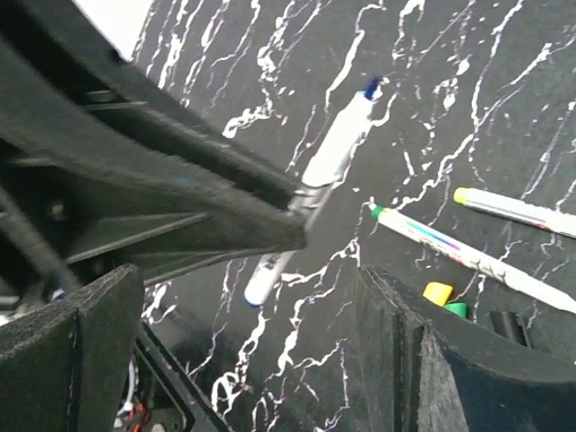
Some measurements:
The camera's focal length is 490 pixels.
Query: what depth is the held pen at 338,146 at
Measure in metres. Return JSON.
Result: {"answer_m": 0.142}
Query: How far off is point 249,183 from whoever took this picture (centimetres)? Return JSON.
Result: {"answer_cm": 16.5}
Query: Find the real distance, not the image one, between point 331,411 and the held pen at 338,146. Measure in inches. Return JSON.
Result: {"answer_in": 9.1}
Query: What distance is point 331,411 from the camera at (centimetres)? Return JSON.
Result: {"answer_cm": 31.9}
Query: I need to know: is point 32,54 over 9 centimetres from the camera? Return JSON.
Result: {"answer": true}
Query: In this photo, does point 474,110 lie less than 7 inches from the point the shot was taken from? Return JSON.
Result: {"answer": false}
